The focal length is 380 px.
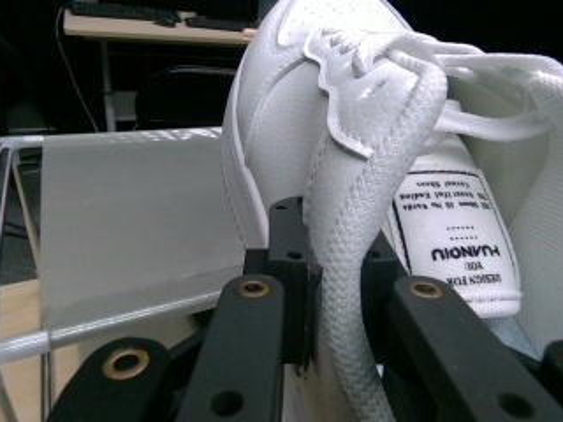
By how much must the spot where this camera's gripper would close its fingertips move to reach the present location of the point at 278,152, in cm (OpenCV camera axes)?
(-1.1, -2.5, 0.8)

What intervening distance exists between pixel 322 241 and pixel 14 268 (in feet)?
5.11

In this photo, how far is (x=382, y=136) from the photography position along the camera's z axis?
3.26 inches

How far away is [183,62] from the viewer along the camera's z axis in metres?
1.86

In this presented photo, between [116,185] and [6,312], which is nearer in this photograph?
[116,185]

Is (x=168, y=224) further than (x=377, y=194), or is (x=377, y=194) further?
(x=168, y=224)

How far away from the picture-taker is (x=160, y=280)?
23.9cm

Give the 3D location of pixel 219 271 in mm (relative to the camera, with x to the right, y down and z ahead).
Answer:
(-41, 40, 252)

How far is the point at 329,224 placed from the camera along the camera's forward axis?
83 mm

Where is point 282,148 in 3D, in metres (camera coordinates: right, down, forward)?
(0.000, -0.019, 0.119)

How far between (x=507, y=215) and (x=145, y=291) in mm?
193

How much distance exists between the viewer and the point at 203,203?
322 millimetres

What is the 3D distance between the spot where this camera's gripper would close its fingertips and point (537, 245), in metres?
0.07

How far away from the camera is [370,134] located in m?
0.08

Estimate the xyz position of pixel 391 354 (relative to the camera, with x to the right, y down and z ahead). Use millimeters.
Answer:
(21, 28, 73)

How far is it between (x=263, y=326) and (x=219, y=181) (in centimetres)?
30.1

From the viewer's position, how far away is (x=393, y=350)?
73 millimetres

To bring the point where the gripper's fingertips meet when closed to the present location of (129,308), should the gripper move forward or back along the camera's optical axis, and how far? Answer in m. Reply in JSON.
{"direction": "forward", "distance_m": 0.099}

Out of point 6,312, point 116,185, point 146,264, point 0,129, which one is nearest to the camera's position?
point 146,264

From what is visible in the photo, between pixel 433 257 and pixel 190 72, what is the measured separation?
0.92 m

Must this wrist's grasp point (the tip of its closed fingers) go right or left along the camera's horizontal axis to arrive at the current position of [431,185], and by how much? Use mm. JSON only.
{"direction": "right", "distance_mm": 36}

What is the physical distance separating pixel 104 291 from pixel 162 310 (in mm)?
38

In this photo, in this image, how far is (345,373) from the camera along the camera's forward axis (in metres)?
0.08

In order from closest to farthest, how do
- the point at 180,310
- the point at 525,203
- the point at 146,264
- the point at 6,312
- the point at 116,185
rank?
the point at 525,203 < the point at 180,310 < the point at 146,264 < the point at 116,185 < the point at 6,312

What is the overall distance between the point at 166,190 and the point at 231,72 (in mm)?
695

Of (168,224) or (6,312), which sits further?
(6,312)

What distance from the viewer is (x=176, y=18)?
1.64 meters
